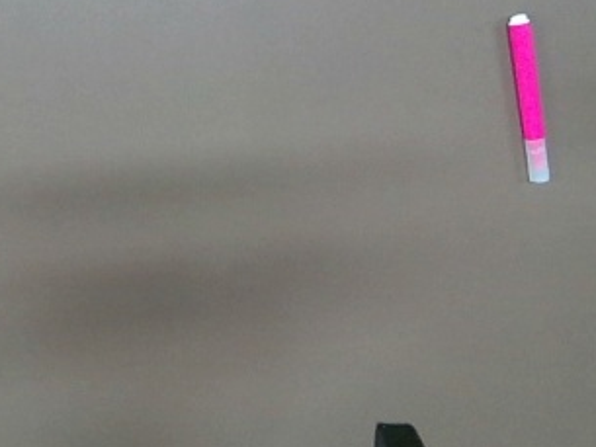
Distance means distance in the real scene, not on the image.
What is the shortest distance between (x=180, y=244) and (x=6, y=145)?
0.156 meters

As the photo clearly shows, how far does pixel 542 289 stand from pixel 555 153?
11.5 cm

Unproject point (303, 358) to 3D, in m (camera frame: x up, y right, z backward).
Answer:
(-0.111, 0.003, -0.645)

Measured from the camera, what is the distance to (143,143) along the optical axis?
56.9cm

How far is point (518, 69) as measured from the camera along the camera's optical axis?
59.0 centimetres

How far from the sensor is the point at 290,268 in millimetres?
618

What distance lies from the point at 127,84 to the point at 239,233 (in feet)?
0.479

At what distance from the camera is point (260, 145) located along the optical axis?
58.4 centimetres

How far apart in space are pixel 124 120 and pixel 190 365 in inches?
8.35

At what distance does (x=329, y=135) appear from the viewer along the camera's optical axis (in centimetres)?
59.1

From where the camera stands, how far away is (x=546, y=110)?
24.07 inches

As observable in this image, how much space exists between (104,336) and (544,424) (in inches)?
15.13

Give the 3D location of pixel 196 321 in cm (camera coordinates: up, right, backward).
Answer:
(-7.9, -8.3, -62.0)

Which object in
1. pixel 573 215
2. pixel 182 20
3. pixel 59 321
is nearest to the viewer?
pixel 182 20

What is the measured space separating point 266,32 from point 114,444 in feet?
1.197

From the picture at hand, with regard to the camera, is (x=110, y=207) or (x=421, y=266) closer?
(x=110, y=207)

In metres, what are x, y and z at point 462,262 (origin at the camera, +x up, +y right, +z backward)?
(-0.030, 0.131, -0.640)

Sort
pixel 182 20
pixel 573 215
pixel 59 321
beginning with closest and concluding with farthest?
pixel 182 20, pixel 59 321, pixel 573 215

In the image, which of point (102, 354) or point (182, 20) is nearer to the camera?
point (182, 20)

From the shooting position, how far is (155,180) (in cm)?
58.0

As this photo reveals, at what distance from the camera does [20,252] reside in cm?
58.0

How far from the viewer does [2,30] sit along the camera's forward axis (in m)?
0.528

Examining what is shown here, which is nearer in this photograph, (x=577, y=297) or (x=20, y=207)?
(x=20, y=207)
